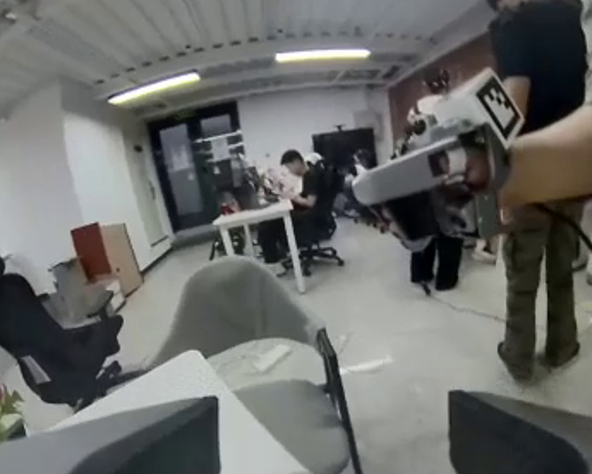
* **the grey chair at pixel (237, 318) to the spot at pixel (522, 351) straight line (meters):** 1.155
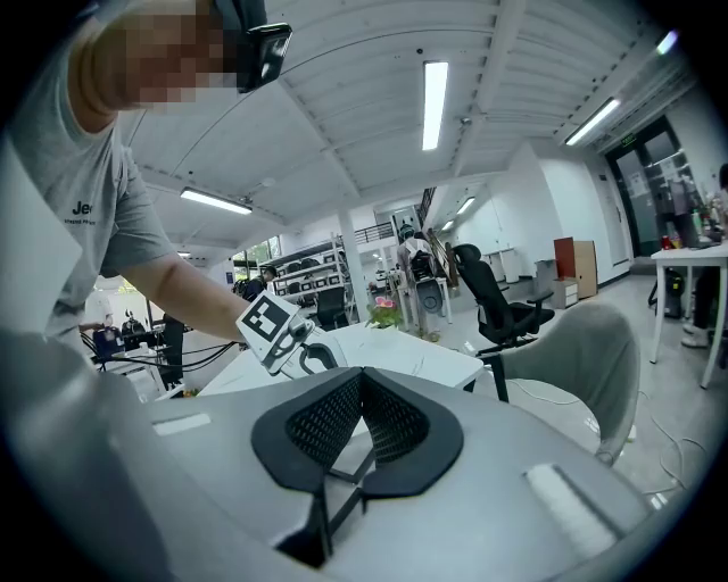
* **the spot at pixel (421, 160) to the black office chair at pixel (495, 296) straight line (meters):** 2.822
